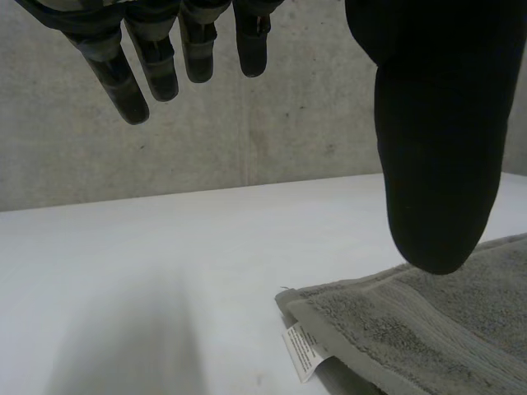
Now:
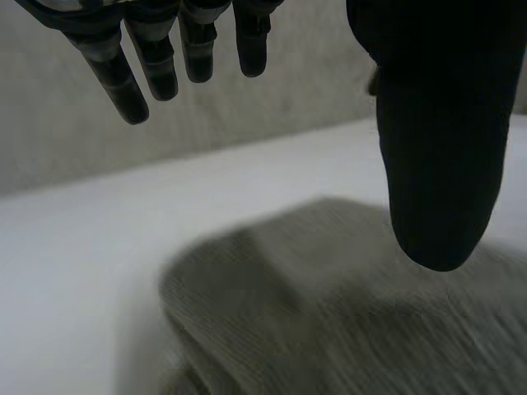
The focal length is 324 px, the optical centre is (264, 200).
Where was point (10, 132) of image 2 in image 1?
[104, 166]
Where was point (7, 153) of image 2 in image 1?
[100, 186]
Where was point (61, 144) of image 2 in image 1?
[148, 176]
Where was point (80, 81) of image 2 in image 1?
[169, 116]
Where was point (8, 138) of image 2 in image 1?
[102, 172]
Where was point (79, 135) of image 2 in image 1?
[165, 167]
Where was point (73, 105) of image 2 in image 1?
[162, 139]
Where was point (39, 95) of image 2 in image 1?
[133, 130]
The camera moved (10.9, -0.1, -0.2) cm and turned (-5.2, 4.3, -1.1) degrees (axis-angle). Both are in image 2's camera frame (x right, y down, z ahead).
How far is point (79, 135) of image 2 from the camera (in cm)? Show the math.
Same point in image 1: (165, 167)
Lens distortion: small
Corrected for the turn = (165, 167) rotated by (5.2, -4.3, 1.1) degrees = (137, 133)
Parallax in x = 137 - 79 = 58 px
Pixels from centre = 137 - 264 = -127 px
Depth = (focal length · move right - pixels from centre · move ahead) / parallax = (324 · 10.9 - (-127) · (-0.2)) / 58 = (3531.6 - 25.4) / 58 = 3506.2 / 58 = 60.5 cm
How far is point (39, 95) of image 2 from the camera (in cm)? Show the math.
Same point in image 1: (133, 130)
Lens distortion: small
Corrected for the turn = (133, 130) rotated by (5.2, -4.3, 1.1) degrees = (102, 93)
Parallax in x = 102 - 39 = 63 px
Pixels from centre = 102 - 264 = -162 px
Depth = (focal length · move right - pixels from centre · move ahead) / parallax = (324 · 10.9 - (-162) · (-0.2)) / 63 = (3531.6 - 32.4) / 63 = 3499.2 / 63 = 55.5 cm
